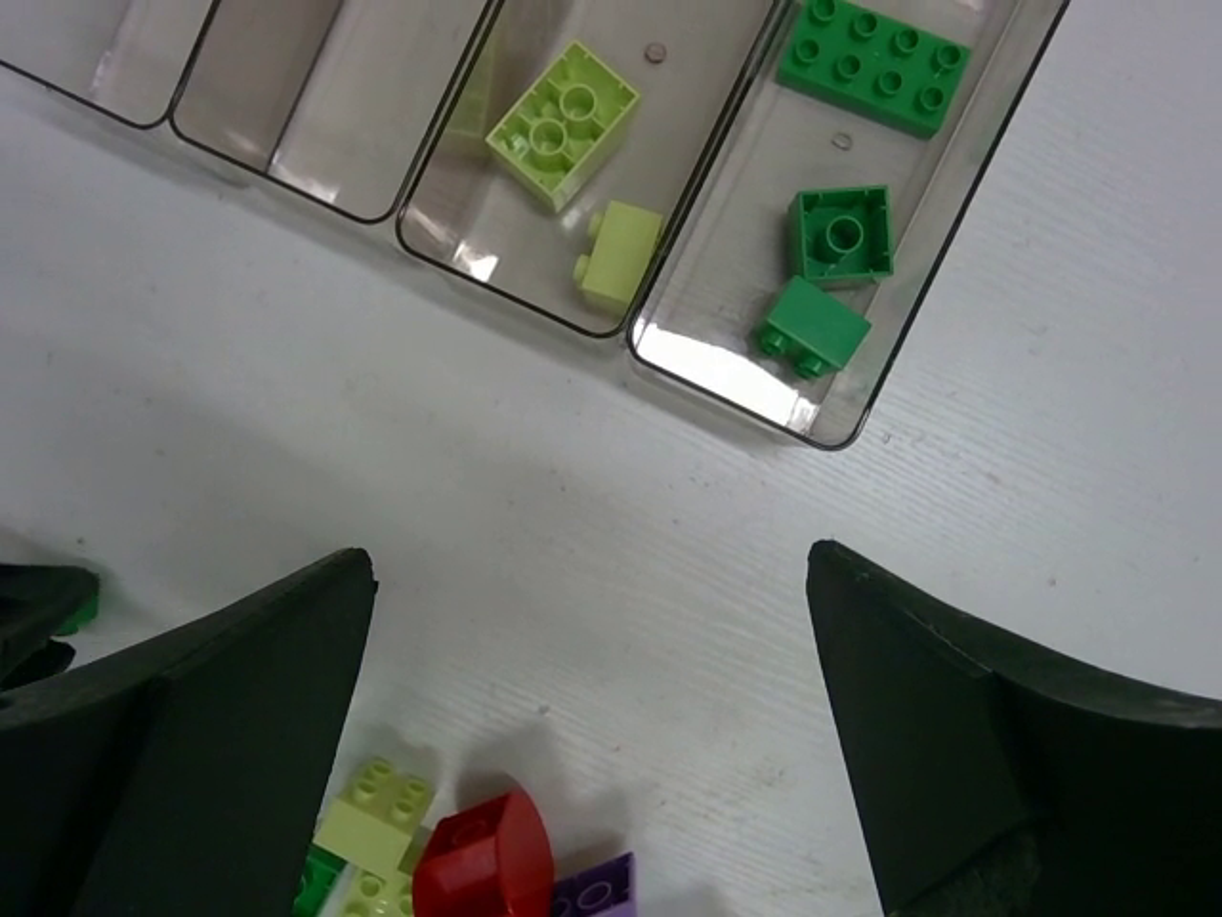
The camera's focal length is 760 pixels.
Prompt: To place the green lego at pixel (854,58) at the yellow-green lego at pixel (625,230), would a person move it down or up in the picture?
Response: Down.

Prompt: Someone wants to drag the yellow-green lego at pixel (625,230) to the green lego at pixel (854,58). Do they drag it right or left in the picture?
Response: Right.

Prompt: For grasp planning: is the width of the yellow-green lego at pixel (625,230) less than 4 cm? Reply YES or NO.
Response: YES.

